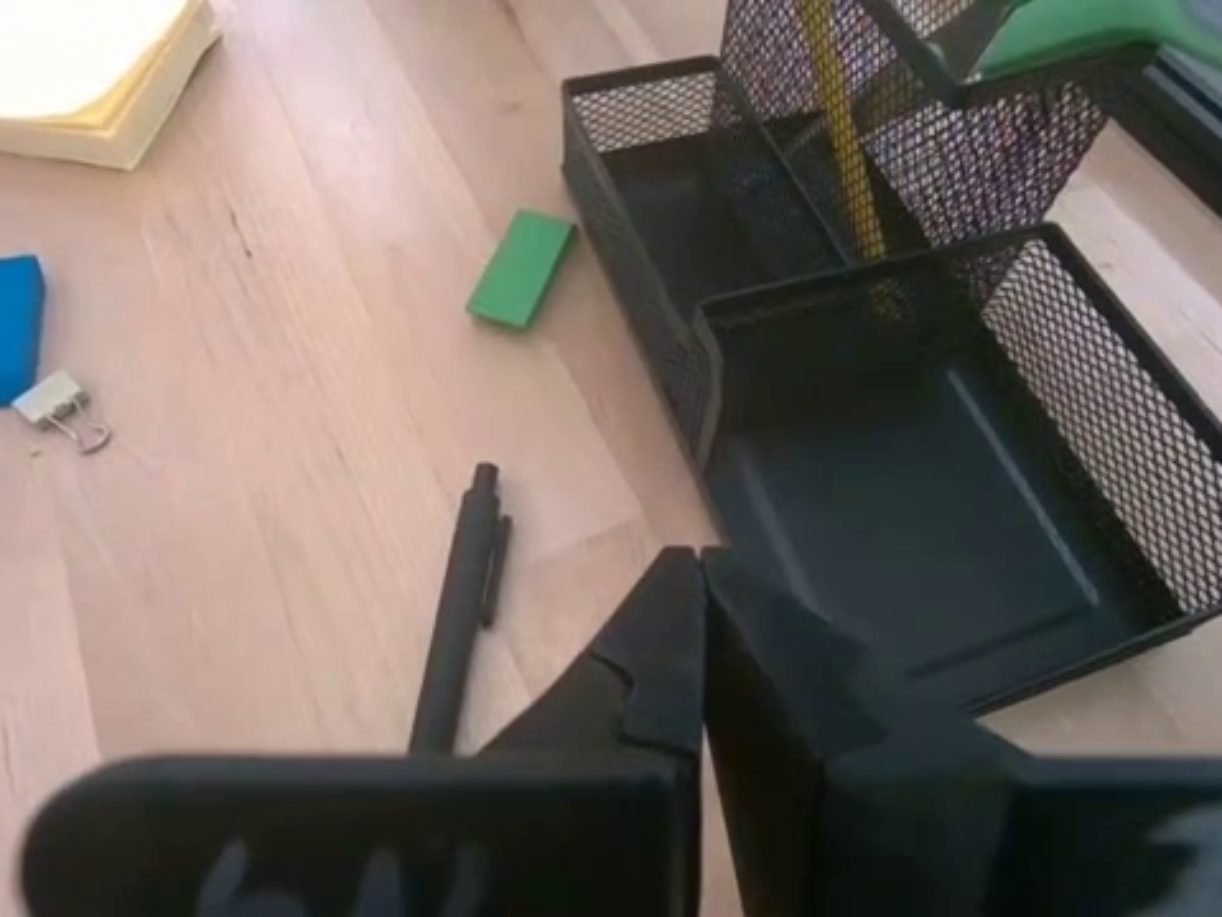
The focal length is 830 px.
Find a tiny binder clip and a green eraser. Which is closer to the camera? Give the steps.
Tiny binder clip: at (54, 403), depth ≈ 22.5 cm
Green eraser: at (512, 284), depth ≈ 25.4 cm
Comparison: 22.5 < 25.4
Closer to the camera: tiny binder clip
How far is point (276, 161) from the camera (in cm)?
28.1
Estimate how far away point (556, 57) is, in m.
0.317
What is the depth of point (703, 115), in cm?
27.8
